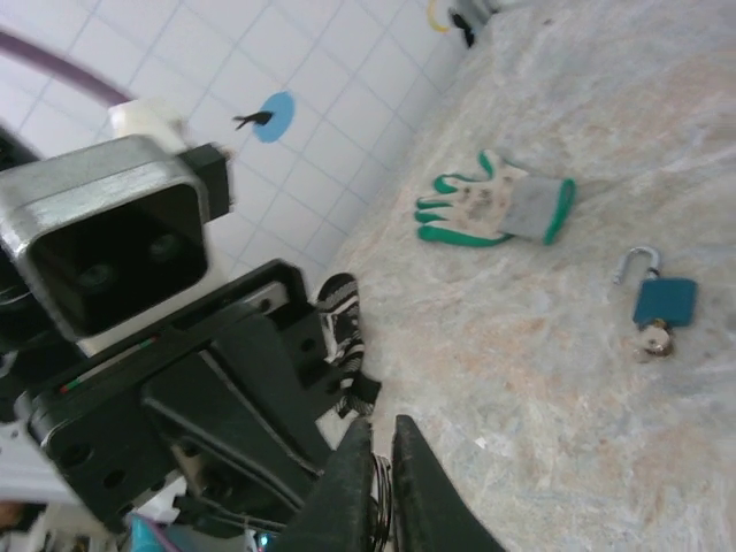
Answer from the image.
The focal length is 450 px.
Prompt: Estimate the left/right move needed to align the gripper with the blue padlock located at <661, 301>. Report lengths in centimeters.
Response: 20.9 centimetres right

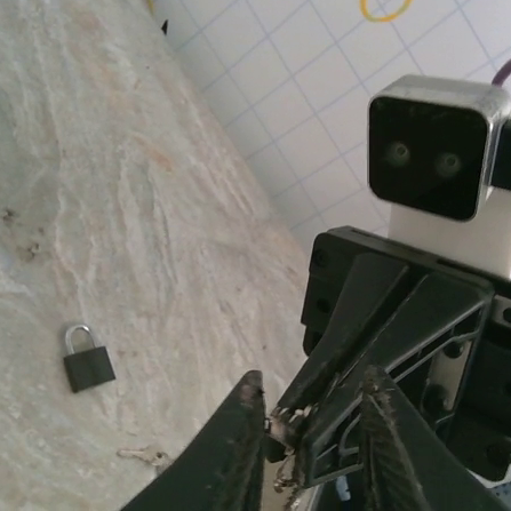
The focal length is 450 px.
Prompt: Estimate the left/right move needed to align the gripper with the padlock located at <88, 359>. Report lengths in centimeters.
Response: 16.8 centimetres left

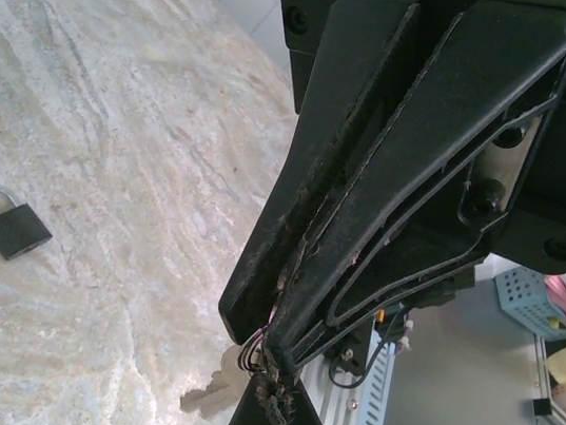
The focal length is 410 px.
Prompt: Estimate the left/right move needed to align the gripper with the black padlock located at <12, 224>. Report lengths in centimeters.
Response: 17.1 centimetres left

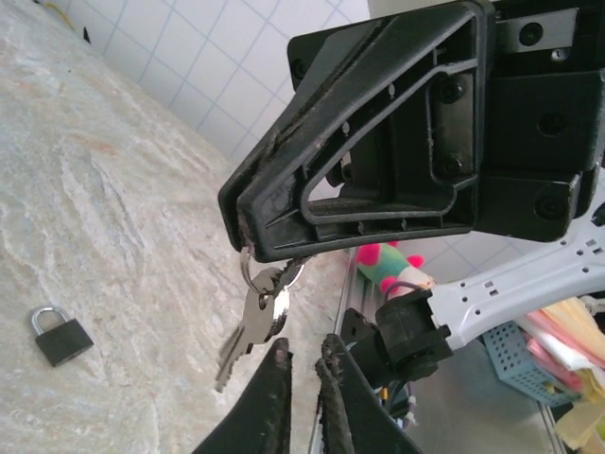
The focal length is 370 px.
Prompt: Estimate the left/right move needed to align the gripper with the black padlock located at <59, 337>. Report lengths in centimeters.
Response: 20.1 centimetres left

